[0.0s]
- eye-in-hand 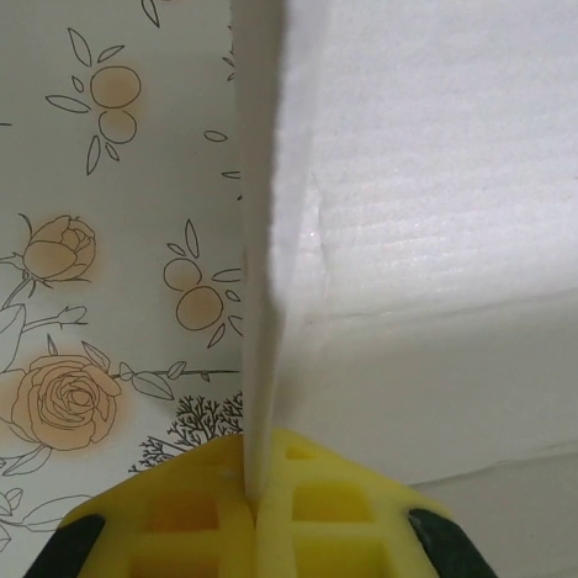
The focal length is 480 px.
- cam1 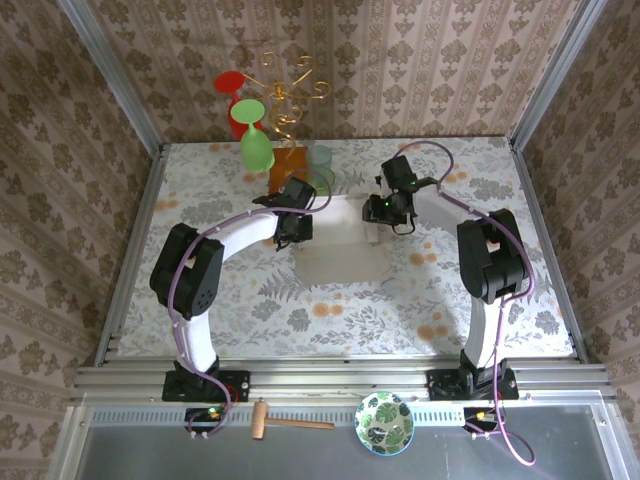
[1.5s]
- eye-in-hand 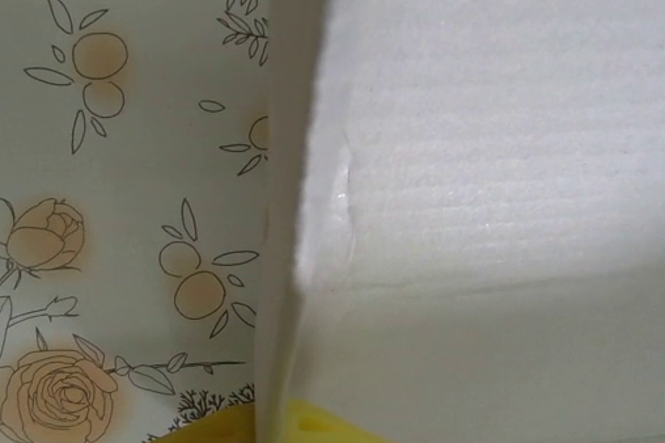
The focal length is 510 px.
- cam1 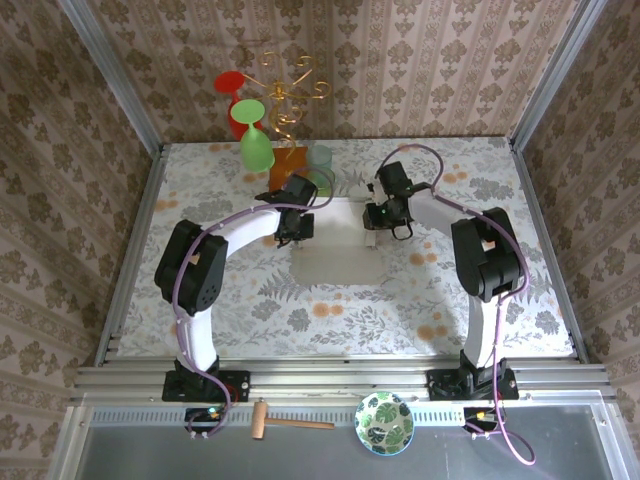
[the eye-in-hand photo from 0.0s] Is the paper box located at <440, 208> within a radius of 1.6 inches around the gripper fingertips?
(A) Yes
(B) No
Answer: B
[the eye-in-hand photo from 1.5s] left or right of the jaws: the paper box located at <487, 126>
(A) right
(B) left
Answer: A
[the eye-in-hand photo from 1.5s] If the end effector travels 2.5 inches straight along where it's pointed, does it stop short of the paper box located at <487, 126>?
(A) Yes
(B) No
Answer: B
